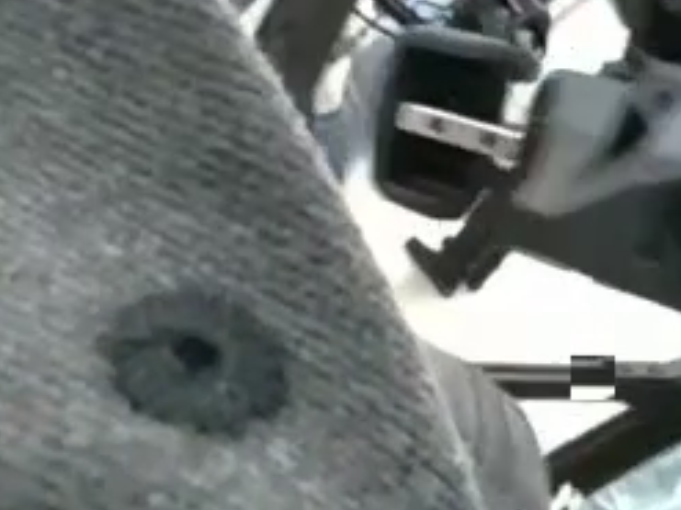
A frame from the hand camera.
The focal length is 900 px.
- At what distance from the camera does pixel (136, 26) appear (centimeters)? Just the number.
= 7.1
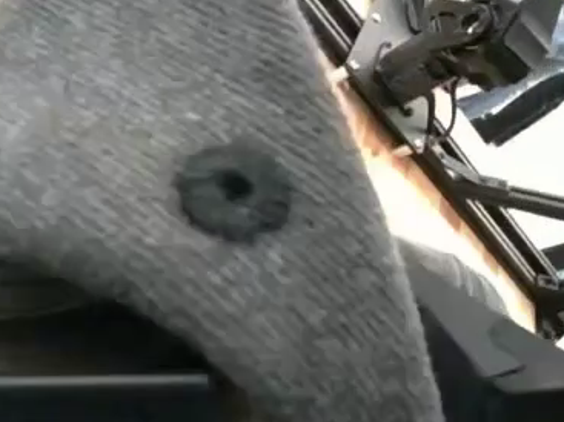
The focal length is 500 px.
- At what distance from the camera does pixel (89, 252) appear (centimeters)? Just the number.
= 6.2
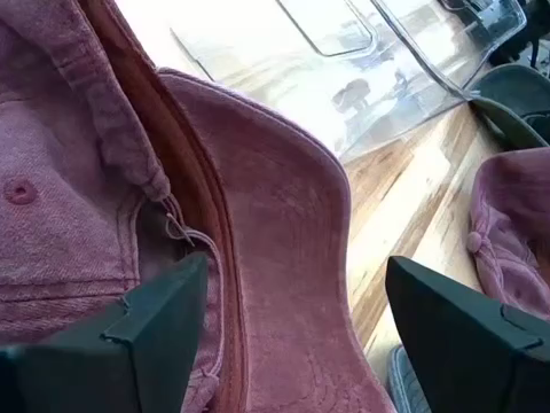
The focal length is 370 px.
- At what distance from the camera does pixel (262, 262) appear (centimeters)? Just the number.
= 19.3
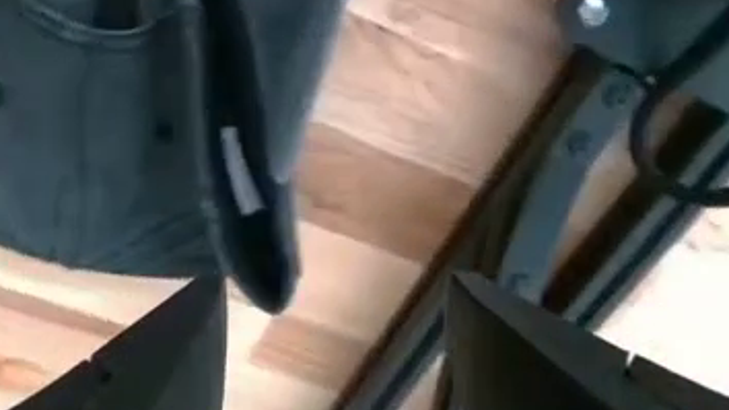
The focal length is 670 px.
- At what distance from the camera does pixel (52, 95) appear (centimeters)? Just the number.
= 22.2
